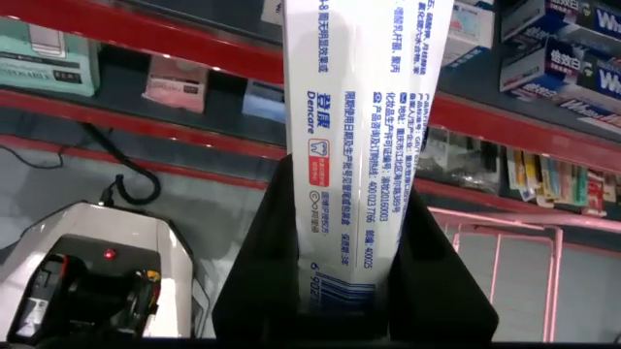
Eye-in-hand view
[request] how much further back is point (51,232) compared to point (573,25)
Answer in millimeters.
[reply] Estimated 572 mm.
[request] What's the range from the camera to point (230,157)? Answer in millimeters.
[reply] Depth: 1074 mm.
[request] Please report the distance between the lens and point (187,196). Answer in millimeters.
[reply] Point (187,196) sits about 1104 mm away.
[request] Can you estimate how far point (81,100) is from point (20,101)? Answer in millimeters.
[reply] Somewhere around 113 mm.
[request] Judging from the image, how far is point (51,232) from point (91,174)? Answer in millimeters.
[reply] I get 237 mm.
[request] Which sits in front relative to the camera, point (91,174) or point (20,101)?
[reply] Point (20,101) is the nearer one.
[request] What distance separates point (81,100) from the camera? Answer in millimeters.
[reply] I'd estimate 623 mm.
